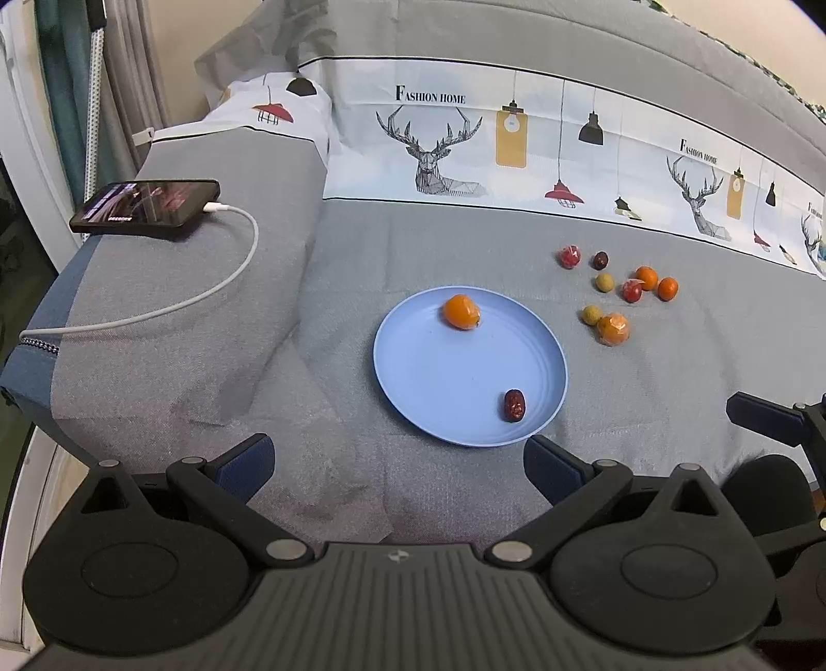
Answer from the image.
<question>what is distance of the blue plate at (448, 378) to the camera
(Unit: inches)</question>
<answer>15.2 inches</answer>
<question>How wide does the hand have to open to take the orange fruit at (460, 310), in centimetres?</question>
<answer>4.2 centimetres</answer>
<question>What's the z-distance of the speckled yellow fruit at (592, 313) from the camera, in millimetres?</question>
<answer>441 millimetres</answer>
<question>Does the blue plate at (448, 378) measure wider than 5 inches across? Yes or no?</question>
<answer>Yes</answer>
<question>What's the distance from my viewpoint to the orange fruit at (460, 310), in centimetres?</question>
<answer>41.3 centimetres</answer>
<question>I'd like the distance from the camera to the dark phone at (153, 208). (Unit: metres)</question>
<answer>0.277 metres</answer>
